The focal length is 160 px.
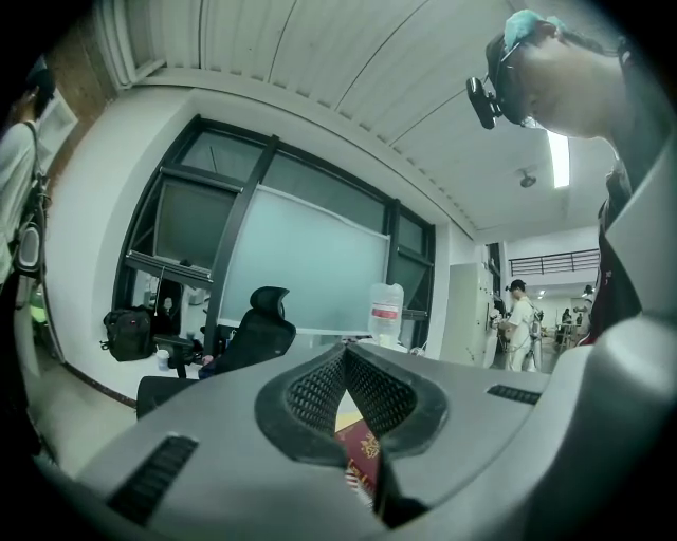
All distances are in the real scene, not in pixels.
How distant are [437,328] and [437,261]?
101.9cm

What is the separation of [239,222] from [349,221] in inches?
43.43

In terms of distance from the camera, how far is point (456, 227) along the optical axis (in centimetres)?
239.5

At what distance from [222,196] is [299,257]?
2.989 ft

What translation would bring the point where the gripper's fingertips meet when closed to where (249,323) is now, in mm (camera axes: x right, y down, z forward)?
(-593, 306, 794)

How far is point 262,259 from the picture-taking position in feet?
4.282

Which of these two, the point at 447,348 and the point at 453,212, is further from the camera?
the point at 453,212

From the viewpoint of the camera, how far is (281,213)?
141.0 cm

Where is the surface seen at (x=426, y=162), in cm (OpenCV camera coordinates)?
(106.2, -131.0, 162.6)

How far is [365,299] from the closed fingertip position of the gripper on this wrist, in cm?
172.2

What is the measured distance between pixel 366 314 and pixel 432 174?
201.6 cm

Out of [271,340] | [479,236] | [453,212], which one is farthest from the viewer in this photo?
[479,236]

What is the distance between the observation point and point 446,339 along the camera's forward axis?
1.845 metres

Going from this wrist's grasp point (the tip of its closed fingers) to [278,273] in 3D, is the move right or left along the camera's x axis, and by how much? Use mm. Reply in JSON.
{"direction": "left", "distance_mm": 562}

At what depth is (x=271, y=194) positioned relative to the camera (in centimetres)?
136.9

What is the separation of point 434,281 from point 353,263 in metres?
1.426

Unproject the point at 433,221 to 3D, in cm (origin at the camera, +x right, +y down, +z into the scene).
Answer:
(153.4, -77.3, 239.1)

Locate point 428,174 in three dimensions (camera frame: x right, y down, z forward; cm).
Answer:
(118.3, -125.3, 181.3)

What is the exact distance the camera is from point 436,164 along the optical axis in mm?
1609

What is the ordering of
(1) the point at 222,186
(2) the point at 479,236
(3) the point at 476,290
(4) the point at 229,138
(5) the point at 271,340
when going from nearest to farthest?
(5) the point at 271,340
(1) the point at 222,186
(4) the point at 229,138
(3) the point at 476,290
(2) the point at 479,236

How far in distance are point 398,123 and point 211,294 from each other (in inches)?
90.63

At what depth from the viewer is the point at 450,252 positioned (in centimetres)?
216.7

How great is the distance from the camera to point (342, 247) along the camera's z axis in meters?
1.687

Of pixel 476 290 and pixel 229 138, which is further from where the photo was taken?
pixel 476 290

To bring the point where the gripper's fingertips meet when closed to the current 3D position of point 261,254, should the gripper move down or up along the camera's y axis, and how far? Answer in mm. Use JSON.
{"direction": "up", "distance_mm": 171}

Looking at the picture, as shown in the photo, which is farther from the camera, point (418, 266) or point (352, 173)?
point (418, 266)

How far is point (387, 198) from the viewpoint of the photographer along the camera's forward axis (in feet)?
6.727
